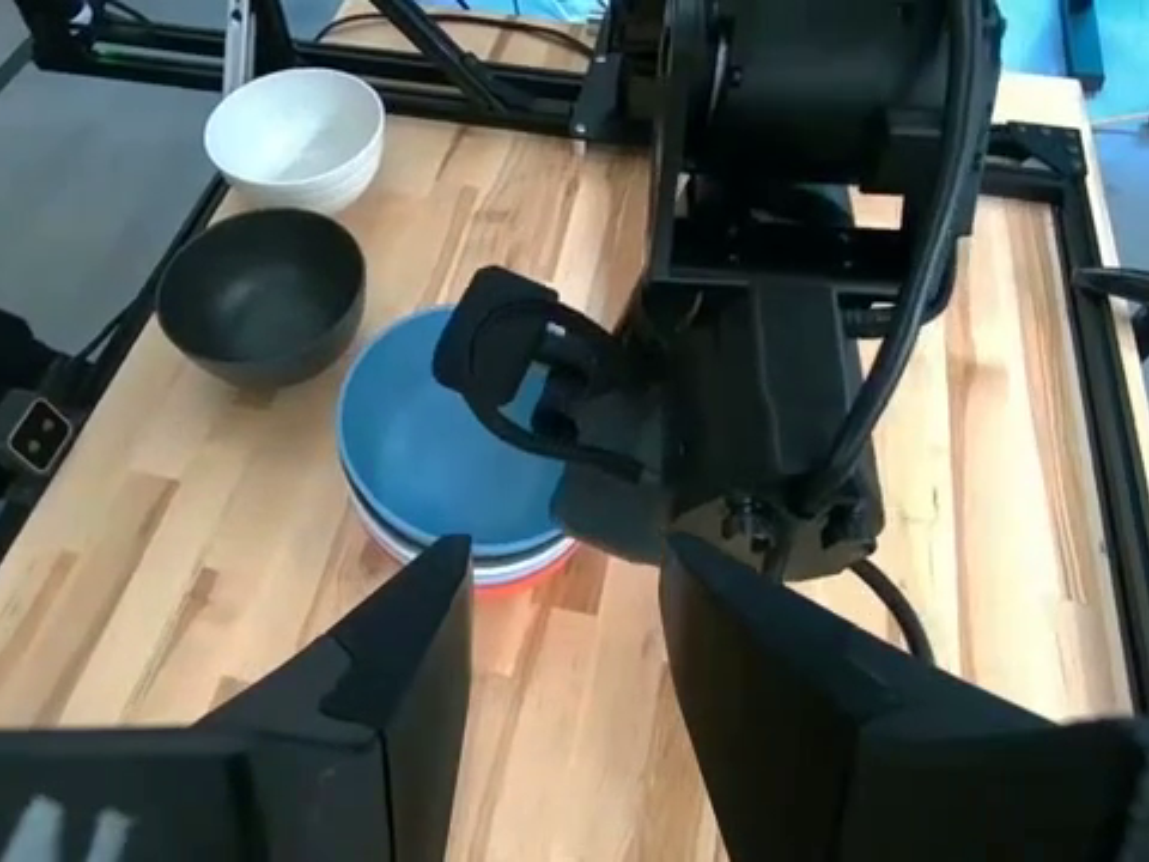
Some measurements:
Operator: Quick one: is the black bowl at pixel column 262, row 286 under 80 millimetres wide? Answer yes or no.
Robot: No
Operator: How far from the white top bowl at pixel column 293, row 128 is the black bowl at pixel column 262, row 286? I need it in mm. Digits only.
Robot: 185
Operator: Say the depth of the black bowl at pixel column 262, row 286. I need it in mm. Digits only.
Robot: 612
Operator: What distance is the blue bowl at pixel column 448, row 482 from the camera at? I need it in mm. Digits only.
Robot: 456
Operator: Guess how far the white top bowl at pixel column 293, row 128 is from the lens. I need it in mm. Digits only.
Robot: 704
